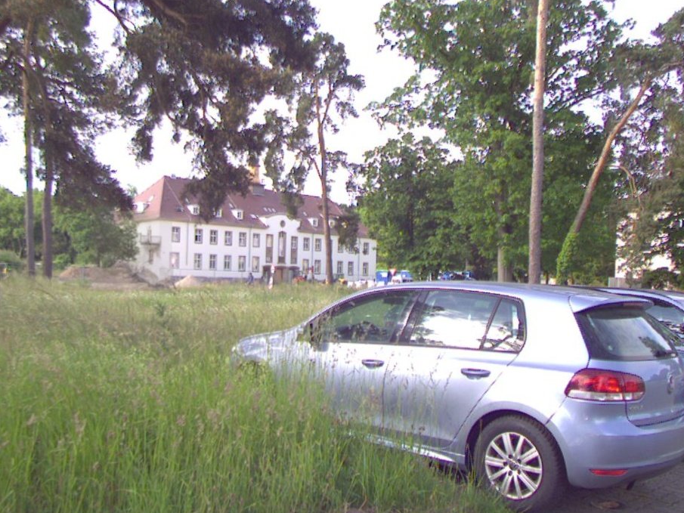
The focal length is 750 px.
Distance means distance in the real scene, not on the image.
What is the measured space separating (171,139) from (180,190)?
3.58 metres

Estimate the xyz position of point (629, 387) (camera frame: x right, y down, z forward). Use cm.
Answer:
(181, 81, 486)

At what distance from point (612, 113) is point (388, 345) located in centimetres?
5218

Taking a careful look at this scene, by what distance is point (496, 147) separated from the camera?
55.7 meters

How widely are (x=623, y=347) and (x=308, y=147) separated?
61.5 metres

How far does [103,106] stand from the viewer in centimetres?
745

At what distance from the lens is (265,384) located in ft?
15.8

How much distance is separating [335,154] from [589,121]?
67.0 feet

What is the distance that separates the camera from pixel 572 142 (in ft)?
182

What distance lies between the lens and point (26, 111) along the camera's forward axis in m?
12.1

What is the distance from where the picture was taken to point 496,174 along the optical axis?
55.8 metres

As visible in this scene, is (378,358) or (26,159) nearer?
(378,358)

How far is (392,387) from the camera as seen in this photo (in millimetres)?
5295

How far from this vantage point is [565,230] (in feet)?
180

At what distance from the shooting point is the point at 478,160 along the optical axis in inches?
2185

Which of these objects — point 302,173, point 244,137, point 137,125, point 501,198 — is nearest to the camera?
point 244,137

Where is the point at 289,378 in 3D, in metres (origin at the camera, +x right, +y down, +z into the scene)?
(-0.32, 0.68, 4.34)

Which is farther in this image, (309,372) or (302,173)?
(302,173)

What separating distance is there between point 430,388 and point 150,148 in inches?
362

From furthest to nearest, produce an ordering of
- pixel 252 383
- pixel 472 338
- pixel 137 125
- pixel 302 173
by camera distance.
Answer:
1. pixel 302 173
2. pixel 137 125
3. pixel 472 338
4. pixel 252 383

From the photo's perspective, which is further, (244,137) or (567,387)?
(244,137)

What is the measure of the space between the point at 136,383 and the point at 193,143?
6.83 meters

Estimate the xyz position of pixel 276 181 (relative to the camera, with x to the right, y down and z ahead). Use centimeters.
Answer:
(-555, -591, 6214)
